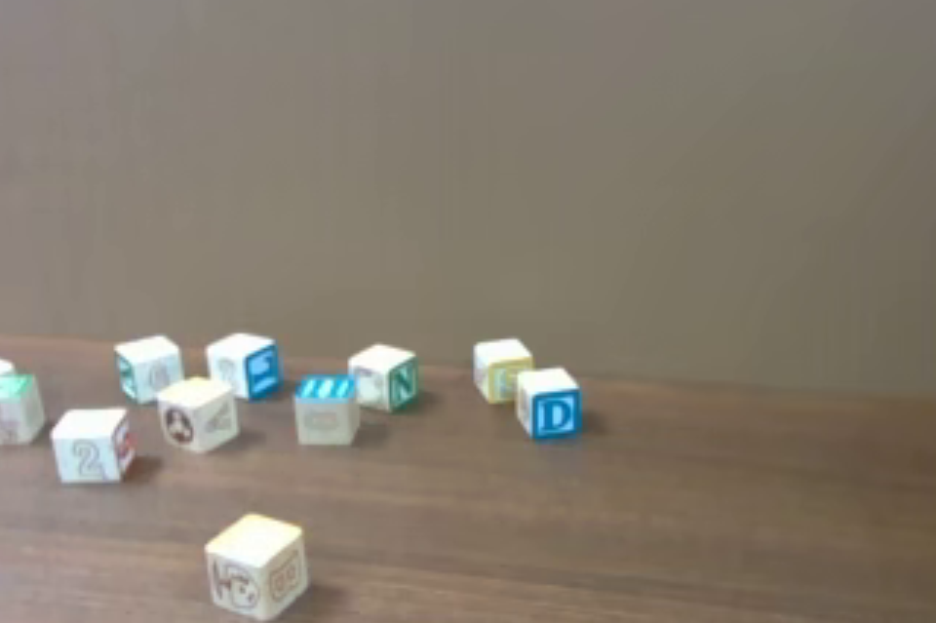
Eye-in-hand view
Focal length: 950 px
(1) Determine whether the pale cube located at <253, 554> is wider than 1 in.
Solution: yep
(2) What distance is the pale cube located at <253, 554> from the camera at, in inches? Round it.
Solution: roughly 15 in
